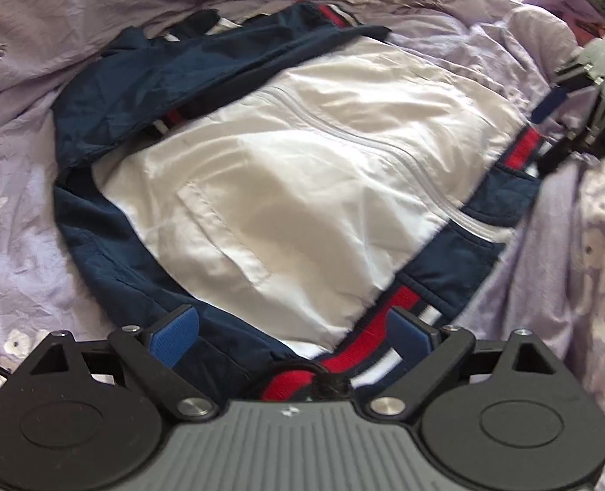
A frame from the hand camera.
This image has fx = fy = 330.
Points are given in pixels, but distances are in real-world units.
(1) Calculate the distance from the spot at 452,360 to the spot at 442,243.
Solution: Straight line: 16.0 centimeters.
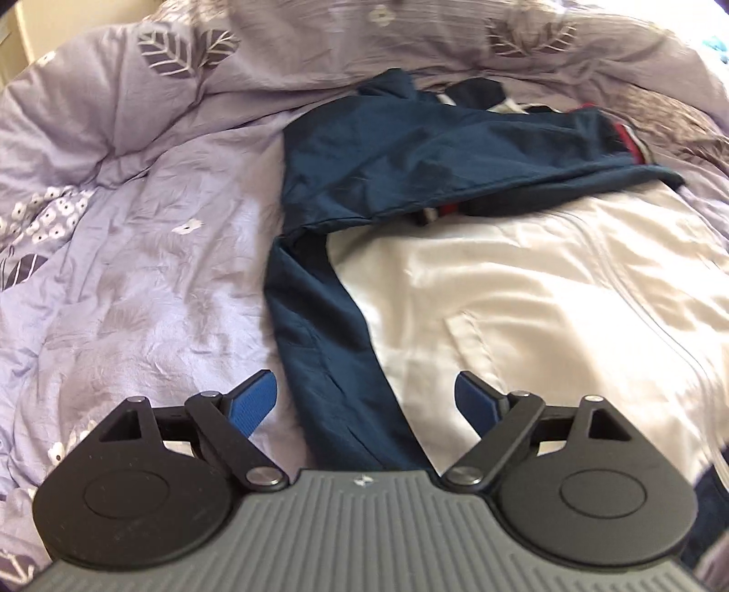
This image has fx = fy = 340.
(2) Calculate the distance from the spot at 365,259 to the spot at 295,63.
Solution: Straight line: 32.2 centimeters.
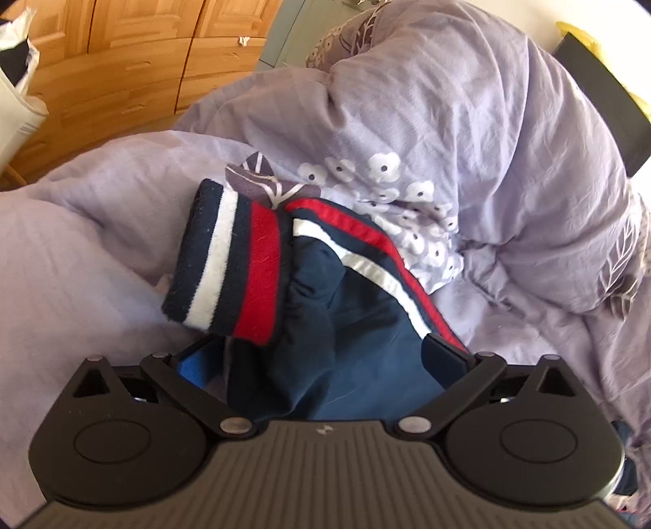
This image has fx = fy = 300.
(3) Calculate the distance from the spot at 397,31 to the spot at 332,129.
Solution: Straight line: 10.6 centimeters.
